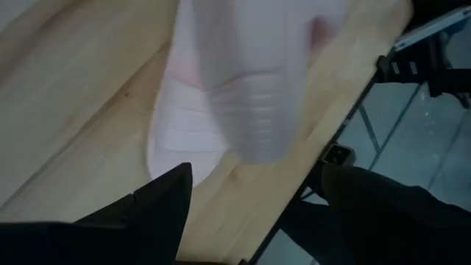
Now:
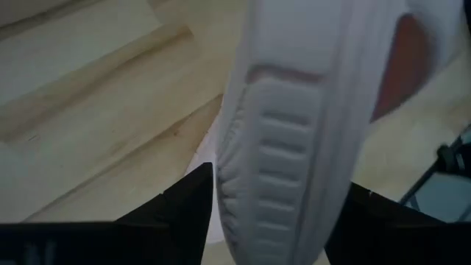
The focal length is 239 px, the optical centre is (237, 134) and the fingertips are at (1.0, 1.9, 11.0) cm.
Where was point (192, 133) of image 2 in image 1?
[143, 91]
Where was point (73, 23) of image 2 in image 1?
out of view
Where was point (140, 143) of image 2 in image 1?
[92, 112]
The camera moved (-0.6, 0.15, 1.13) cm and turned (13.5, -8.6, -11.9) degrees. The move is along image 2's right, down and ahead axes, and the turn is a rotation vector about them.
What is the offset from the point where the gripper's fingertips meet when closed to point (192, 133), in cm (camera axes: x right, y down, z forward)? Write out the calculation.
Same point in image 1: (143, 91)
Lens distortion: small
Without the rotation = (143, 91) rotated by (-13.5, 8.6, 11.9) degrees = (188, 134)
Parallax in x = 188 - 192 = -4 px, too small to triangulate
Estimated depth ≈ 26.7 cm
Right of the camera = (x - centre x) × depth / focal length = (192 - 237) × 26.7 / 239 = -5.0 cm
Down from the camera = (y - centre y) × depth / focal length = (133 - 134) × 26.7 / 239 = -0.1 cm
From the fingertips = (right, down, depth) - fingertips = (-5.0, -0.1, 26.7) - (1.0, 1.9, 11.0) = (-6.0, -2.0, 15.7) cm
Is that point where the fingertips would close? no
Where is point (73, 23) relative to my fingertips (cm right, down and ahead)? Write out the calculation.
Same point in image 1: out of view, so can't triangulate
Estimated depth ≈ 21.4 cm
Right of the camera ≈ -14.9 cm
Down from the camera ≈ -10.1 cm
From the fingertips = (right, down, depth) - fingertips = (-14.9, -10.1, 21.4) - (1.0, 1.9, 11.0) = (-15.9, -12.0, 10.4) cm
Is that point where the fingertips would close? no
